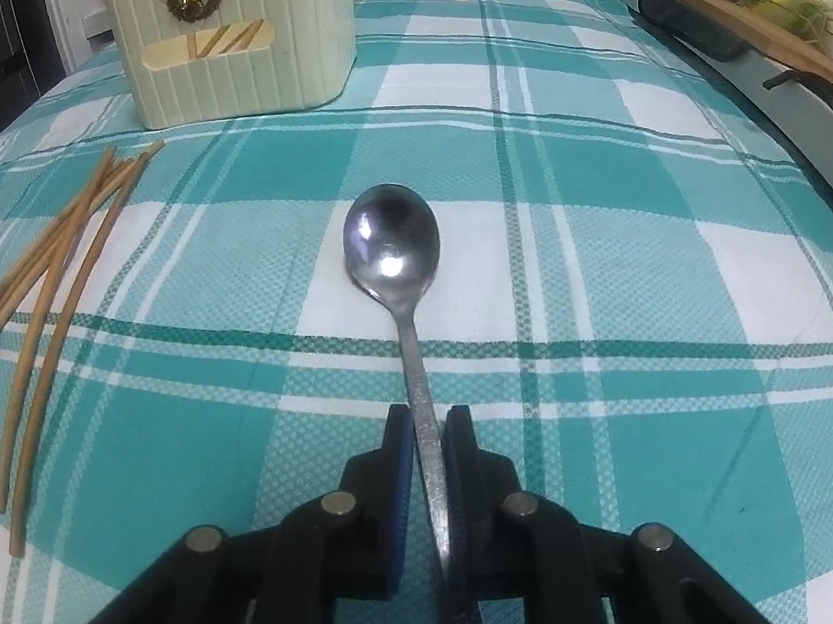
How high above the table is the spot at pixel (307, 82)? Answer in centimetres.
1.8
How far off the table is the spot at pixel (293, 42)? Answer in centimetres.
4.7
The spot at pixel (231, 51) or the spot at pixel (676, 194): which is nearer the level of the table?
spot at pixel (676, 194)
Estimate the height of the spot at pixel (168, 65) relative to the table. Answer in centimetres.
4.7
